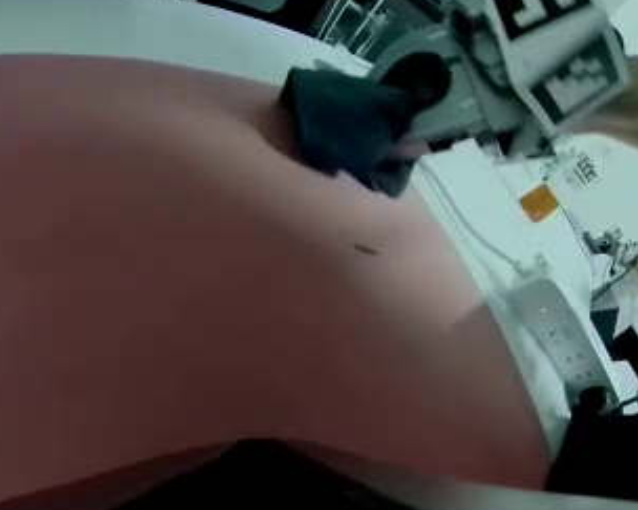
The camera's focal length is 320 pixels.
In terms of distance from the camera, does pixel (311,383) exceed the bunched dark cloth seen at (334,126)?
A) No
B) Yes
A

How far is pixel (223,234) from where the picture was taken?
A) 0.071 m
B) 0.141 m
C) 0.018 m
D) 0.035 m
B

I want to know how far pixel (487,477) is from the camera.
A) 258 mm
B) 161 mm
B

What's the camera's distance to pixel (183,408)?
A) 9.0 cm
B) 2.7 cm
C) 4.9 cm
A

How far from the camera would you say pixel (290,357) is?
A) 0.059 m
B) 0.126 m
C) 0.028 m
B

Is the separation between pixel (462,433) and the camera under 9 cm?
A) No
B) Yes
A

